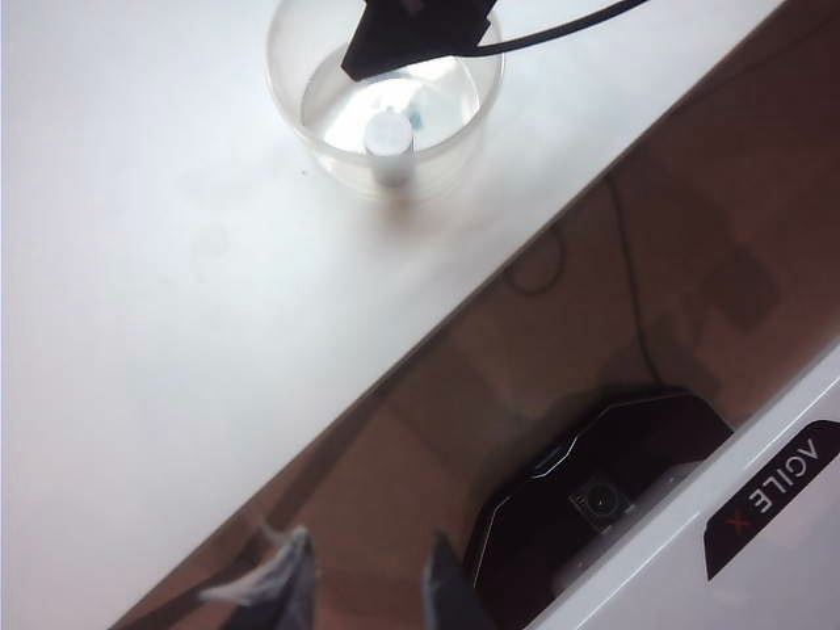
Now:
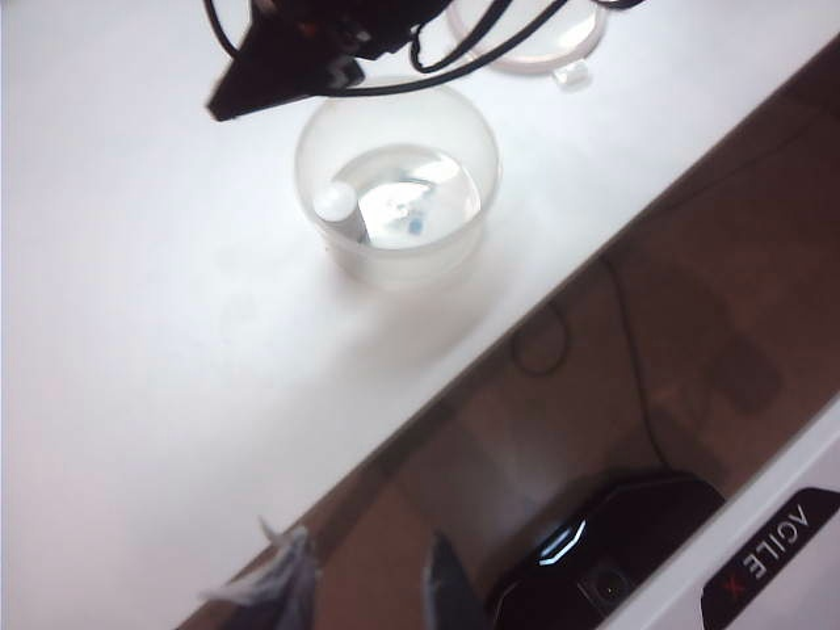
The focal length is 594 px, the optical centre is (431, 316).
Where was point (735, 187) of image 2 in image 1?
[743, 88]
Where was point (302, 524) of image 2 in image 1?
[292, 468]
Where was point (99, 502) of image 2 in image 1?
[75, 451]
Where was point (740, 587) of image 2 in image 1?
[745, 522]
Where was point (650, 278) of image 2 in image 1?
[650, 190]
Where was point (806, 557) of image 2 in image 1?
[814, 491]
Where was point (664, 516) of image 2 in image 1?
[657, 431]
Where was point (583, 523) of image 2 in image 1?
[575, 439]
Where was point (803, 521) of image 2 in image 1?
[813, 455]
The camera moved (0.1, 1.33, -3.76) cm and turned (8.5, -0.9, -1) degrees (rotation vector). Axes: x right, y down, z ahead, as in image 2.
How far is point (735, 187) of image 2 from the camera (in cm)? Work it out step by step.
Match in image 1: (743, 88)
Lens distortion: small
Without the rotation = (743, 88) rotated by (-8.5, 0.9, 1) degrees = (744, 188)
Shift in x = 744 − 735 = 9 px, too small to triangulate
Depth ≈ 135.2 cm
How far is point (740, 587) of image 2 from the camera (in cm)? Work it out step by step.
Match in image 1: (745, 522)
Lens distortion: small
Without the rotation = (745, 522) rotated by (-8.5, 0.9, 1) degrees = (774, 635)
Shift in y = 635 − 587 = 48 px
Pixels from centre = 635 − 316 = 319 px
Depth = (focal length × move down − pixels from centre × move ahead) / shift = (594 × 1.33 − 319 × (-3.76)) / 48 = (790.02 − (-1199.44)) / 48 = 1989.46 / 48 = 41.4 cm
